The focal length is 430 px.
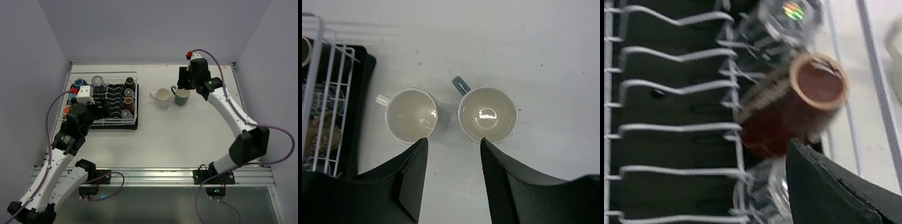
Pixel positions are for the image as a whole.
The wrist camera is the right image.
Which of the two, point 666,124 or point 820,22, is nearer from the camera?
point 820,22

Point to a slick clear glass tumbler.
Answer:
(763, 199)

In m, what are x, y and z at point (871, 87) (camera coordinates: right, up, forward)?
(0.124, 0.027, 0.486)

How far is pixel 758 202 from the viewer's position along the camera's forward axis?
0.306 meters

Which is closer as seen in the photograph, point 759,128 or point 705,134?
point 759,128

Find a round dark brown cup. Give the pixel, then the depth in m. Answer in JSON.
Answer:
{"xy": [790, 99], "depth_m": 0.295}

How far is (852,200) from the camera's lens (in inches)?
3.93

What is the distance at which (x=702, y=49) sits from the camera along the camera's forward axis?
0.416 metres

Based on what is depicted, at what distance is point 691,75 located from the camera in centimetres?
40.5

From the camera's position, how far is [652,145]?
0.364 metres

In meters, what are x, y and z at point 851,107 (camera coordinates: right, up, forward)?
(0.099, 0.004, 0.466)

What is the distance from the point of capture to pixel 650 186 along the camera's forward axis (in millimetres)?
349

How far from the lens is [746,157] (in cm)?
37.5

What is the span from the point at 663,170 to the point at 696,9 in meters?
0.170

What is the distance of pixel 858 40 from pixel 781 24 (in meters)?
0.200

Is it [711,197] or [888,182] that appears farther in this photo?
[888,182]

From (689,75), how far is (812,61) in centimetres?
14.2

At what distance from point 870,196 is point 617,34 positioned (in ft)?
1.089

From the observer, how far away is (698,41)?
0.419 meters
